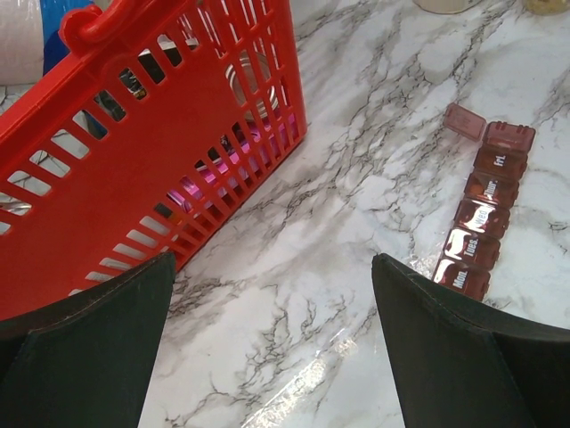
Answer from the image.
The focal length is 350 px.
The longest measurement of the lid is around 39 mm.
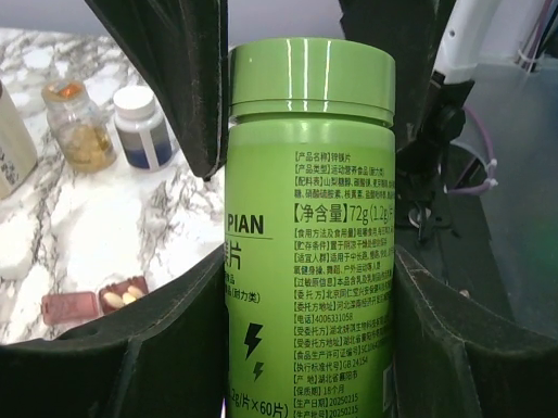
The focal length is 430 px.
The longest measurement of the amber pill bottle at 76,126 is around 101 mm.
